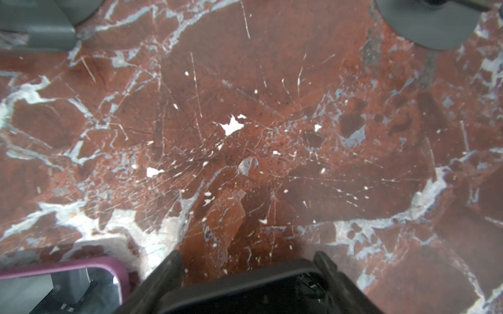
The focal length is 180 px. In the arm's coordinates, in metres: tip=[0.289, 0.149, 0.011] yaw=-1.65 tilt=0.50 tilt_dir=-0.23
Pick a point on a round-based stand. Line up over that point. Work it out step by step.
Round-based stand: pixel (435, 23)
Where the gripper would land: (241, 252)
Offset right in the picture ≈ 0.129 m
Offset up in the picture ≈ 0.134 m
Picture right, in the arm's axes = (cos(yaw), sin(yaw)) = (cos(-1.65), sin(-1.65)) = (-0.079, -0.997)
Picture up, in the arm's axes = (-sin(yaw), cos(yaw)) = (0.997, -0.079)
Move = offset right × picture right + offset up × picture up = 0.129 × (-0.079, -0.997) + 0.134 × (0.997, -0.079) = (0.123, -0.139) m
Goal = tip + move = (0.289, 0.149) + (0.123, -0.139) = (0.412, 0.010) m
Length of the move = √(0.123² + (-0.139)²) = 0.186 m
Lined up to begin with (within 0.02 m)? 0.186 ≥ 0.02, so no
